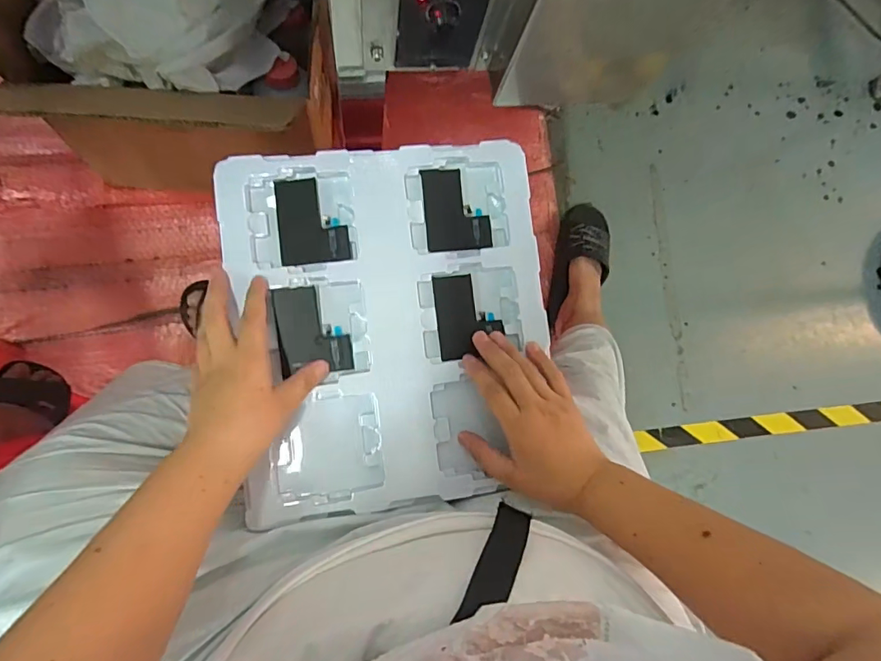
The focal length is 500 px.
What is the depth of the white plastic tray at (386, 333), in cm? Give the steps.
Opposite edges: (381, 150), (381, 512)
Actual size ≈ 32.2 cm
Size in pixels = 512 − 150 = 362 px
Depth = focal length × actual size ÷ size in pixels = 500 × 32.2 ÷ 362 = 44.5 cm
